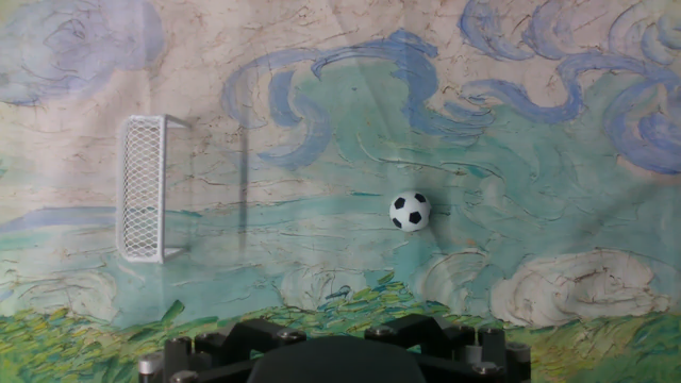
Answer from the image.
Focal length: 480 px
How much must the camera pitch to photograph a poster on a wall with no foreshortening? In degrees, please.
89
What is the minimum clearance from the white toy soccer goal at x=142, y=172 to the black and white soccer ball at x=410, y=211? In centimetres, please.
17.5
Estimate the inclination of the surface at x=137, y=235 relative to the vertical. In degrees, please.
89
